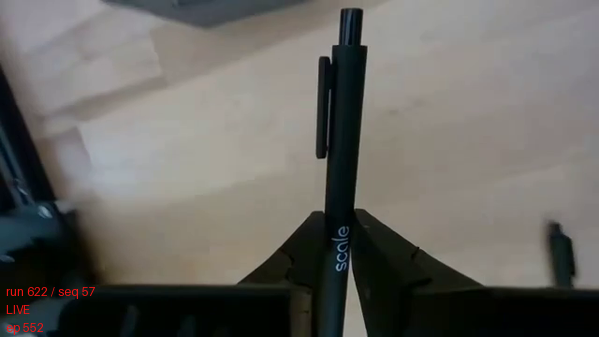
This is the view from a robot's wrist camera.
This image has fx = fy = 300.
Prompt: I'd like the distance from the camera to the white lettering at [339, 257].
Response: 96 millimetres

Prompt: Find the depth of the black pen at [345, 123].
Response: 88 millimetres

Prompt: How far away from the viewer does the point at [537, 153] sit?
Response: 206 millimetres

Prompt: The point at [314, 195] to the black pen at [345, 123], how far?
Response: 161 millimetres

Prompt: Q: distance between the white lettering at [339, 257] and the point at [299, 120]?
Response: 157 millimetres

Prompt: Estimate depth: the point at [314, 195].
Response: 246 millimetres

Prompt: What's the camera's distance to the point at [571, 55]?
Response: 193 millimetres

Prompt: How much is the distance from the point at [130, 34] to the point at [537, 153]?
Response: 329 millimetres

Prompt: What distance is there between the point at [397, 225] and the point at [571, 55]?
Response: 159 millimetres

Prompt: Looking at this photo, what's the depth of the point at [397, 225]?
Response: 235 millimetres

